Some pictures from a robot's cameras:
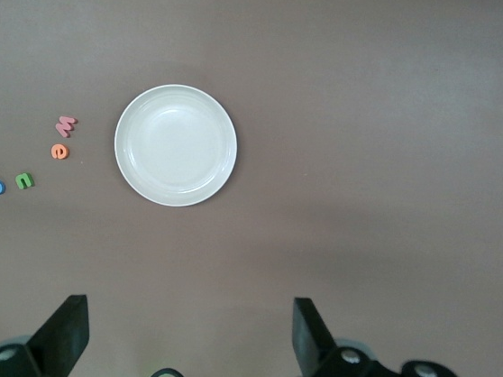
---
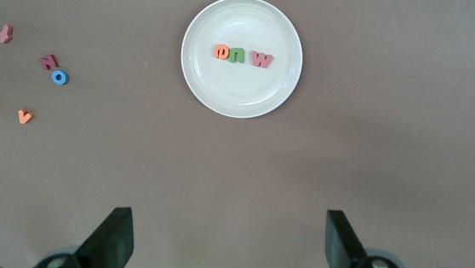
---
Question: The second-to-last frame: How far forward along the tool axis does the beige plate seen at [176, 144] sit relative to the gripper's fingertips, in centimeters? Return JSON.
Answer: {"answer_cm": 43.5}

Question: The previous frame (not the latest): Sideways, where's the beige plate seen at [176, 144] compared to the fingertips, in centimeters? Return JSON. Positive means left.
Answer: {"left_cm": 5.3}

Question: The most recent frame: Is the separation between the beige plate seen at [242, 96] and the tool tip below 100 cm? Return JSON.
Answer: {"answer": true}

